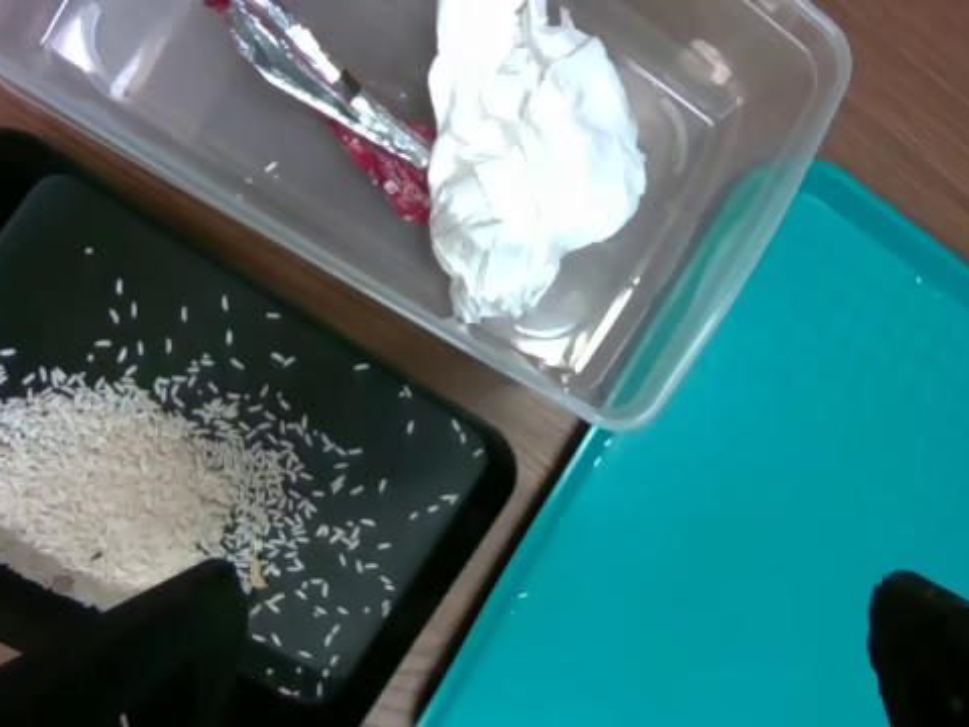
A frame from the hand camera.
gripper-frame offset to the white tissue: 0.4 inches left; 1.0 inches up; 9.2 inches forward
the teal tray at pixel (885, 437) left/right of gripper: right
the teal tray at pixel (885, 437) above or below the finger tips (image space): above
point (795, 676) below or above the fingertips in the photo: below
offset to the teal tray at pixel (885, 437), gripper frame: 7.6 inches right; 5.4 inches down; 10.3 inches forward
